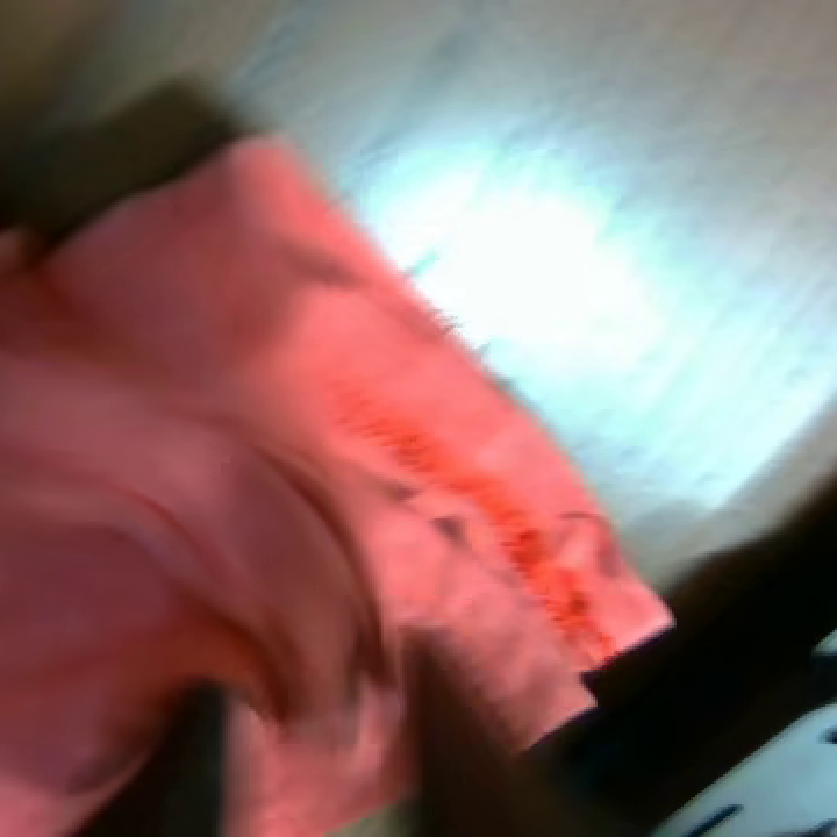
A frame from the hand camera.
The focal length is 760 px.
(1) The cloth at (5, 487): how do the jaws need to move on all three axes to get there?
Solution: 0.041 m left, 0.021 m up, 0.015 m forward
